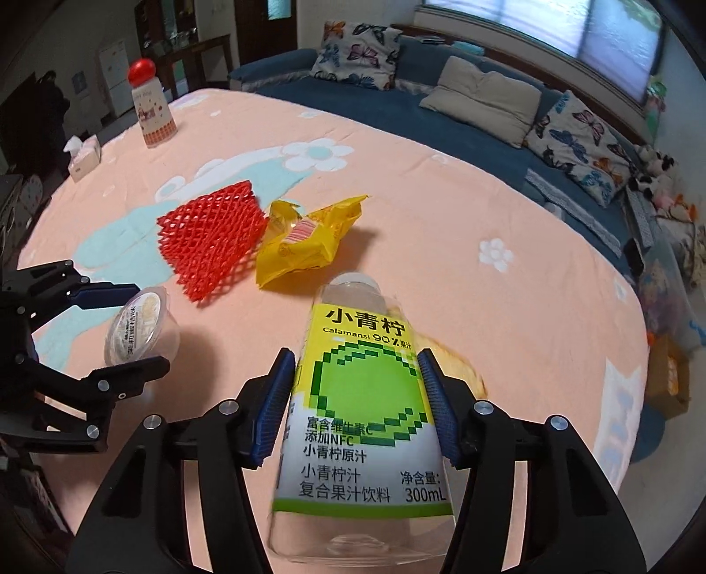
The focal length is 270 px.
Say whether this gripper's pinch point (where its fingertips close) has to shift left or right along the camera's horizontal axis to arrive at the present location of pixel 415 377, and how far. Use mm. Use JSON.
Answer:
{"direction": "right", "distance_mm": 23}

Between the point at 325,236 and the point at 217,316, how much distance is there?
4.44 inches

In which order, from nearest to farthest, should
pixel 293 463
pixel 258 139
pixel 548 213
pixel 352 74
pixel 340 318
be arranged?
1. pixel 293 463
2. pixel 340 318
3. pixel 548 213
4. pixel 258 139
5. pixel 352 74

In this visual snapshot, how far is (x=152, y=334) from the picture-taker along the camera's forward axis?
0.418 feet

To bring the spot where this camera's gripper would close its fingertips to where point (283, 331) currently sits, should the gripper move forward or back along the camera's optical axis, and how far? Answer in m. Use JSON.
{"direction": "forward", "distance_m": 0.075}

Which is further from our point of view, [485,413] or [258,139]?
[258,139]

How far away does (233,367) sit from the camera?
0.186m

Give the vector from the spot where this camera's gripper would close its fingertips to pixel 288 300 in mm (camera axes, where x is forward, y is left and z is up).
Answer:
(90, 56, 24)

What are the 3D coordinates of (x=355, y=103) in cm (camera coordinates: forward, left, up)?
(118.5, -0.4, 93.4)

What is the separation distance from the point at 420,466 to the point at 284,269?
171 mm

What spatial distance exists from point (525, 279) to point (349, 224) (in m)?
0.186

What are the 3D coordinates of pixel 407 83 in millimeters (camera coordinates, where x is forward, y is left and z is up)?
(1350, -328, 1270)

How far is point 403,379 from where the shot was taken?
3.99 inches

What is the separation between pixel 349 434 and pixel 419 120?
1.360 metres

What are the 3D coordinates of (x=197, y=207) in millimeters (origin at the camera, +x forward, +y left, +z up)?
(249, 169, 83)

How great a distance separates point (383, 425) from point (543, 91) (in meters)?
1.759

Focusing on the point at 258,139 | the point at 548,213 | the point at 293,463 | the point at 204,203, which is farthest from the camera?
the point at 258,139

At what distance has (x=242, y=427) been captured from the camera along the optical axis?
6.9cm

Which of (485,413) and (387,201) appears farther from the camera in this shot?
(387,201)

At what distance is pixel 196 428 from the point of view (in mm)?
66

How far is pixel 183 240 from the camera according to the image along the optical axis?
237mm

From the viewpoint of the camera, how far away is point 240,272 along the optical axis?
0.761 ft

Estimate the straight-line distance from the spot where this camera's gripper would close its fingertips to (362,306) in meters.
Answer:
0.026

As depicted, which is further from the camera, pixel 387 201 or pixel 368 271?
pixel 387 201

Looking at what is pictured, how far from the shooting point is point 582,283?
0.241 meters

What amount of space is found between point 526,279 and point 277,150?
35.8 cm

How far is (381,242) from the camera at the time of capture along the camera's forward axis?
0.255 meters
